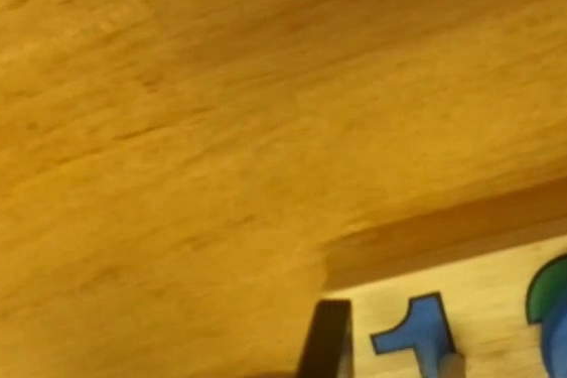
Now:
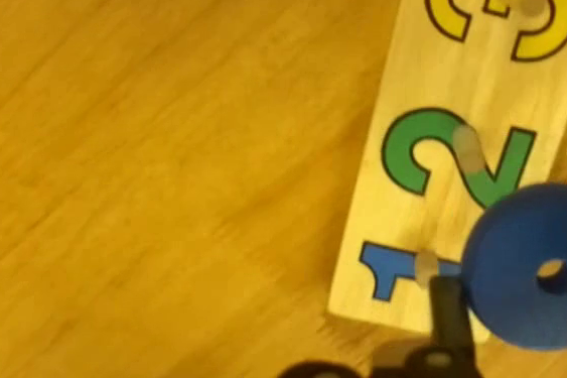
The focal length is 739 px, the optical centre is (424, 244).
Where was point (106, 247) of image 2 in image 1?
[205, 195]
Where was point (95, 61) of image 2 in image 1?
out of view
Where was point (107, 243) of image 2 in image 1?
[208, 190]
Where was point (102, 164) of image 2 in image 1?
[249, 93]
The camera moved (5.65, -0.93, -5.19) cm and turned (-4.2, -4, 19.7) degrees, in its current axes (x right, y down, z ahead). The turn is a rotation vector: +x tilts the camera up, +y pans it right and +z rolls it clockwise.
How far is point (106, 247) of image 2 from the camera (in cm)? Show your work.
Same point in image 1: (205, 195)
Lens distortion: small
Without the rotation = (205, 195) rotated by (4.2, 4, -19.7) degrees = (246, 210)
Parallax in x = 246 − 106 = 140 px
Pixels from centre = 246 − 424 = -178 px
Depth = (focal length × move right − pixels from centre × move ahead) ÷ parallax = (739 × 5.65 − (-178) × (-5.19)) ÷ 140 = (4175.35 − 923.82) ÷ 140 = 3251.53 ÷ 140 = 23.2 cm
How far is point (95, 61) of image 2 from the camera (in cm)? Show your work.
Same point in image 1: out of view, so can't triangulate
Depth by eye ≈ 20.7 cm
